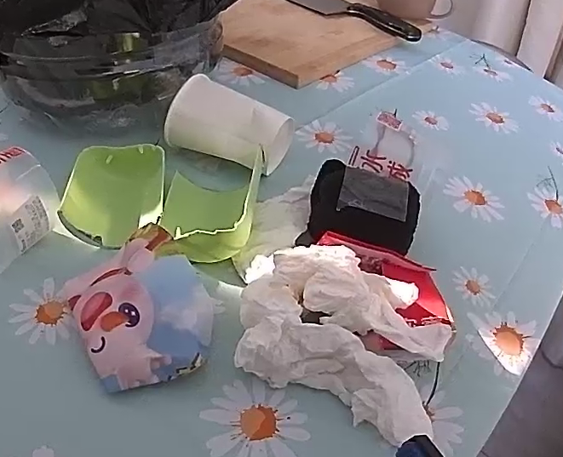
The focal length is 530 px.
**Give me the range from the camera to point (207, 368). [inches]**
12.0 in.

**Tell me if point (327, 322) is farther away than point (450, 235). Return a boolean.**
False

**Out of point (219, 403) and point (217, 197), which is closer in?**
Point (219, 403).

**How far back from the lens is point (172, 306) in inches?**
11.6 in.

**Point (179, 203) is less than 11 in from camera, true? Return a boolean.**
False

